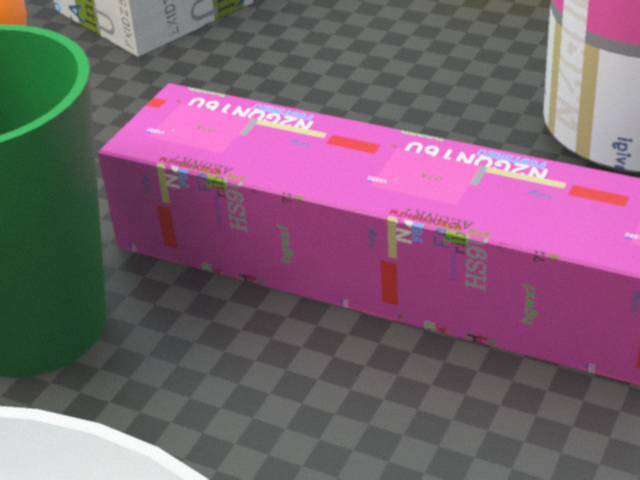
Distance of the spot at column 171, row 6 relative to the spot at column 313, row 239? Measure in m. Return JSON.
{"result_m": 0.187}
The spot at column 277, row 175 — depth? Measure in m. Return JSON.
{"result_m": 0.372}
Estimate depth: the spot at column 611, row 361. Measure in m. Return JSON.
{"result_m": 0.348}
Could you estimate how far the spot at column 171, row 6 is from the camera? Measure in m. Return JSON.
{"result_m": 0.517}
Need depth of the spot at column 499, row 244 from the camera. Measure in m. Return JSON.
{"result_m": 0.341}
